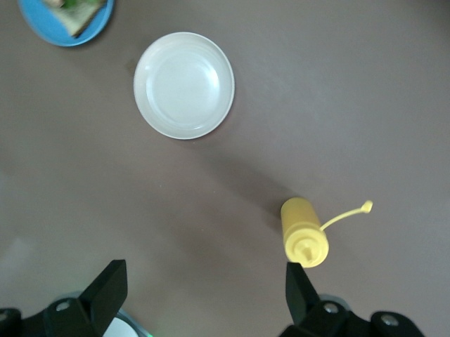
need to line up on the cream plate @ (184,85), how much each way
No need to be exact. 0.07 metres left and 0.18 metres up
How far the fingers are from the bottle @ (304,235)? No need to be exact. roughly 0.26 metres
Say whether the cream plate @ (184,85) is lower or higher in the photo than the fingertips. higher
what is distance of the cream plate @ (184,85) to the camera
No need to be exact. roughly 0.54 metres
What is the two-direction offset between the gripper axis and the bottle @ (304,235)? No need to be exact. 0.12 metres right and 0.06 metres down
